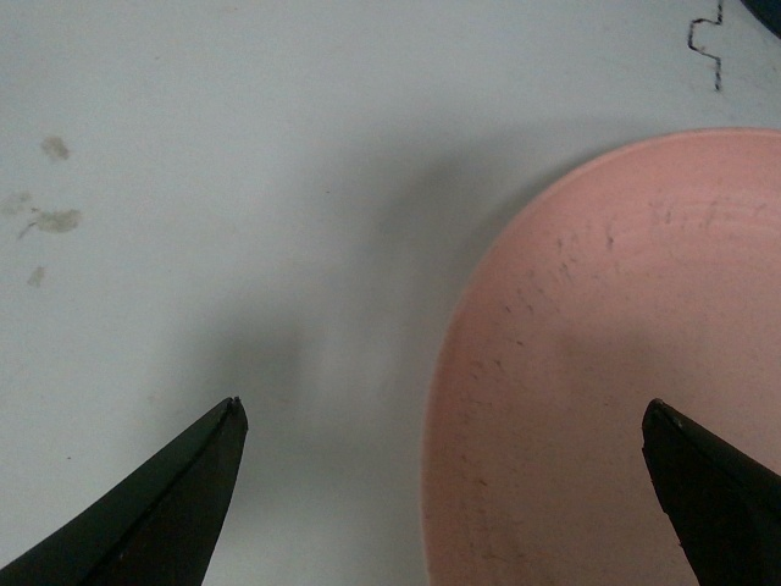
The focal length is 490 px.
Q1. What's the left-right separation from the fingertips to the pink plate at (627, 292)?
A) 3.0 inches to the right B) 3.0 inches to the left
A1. A)

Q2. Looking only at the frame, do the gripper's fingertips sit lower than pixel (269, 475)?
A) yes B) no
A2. B)

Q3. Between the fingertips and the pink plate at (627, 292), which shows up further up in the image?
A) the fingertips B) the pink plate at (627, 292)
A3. B)

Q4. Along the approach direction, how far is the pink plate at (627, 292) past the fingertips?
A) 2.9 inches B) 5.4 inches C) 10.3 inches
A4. A)

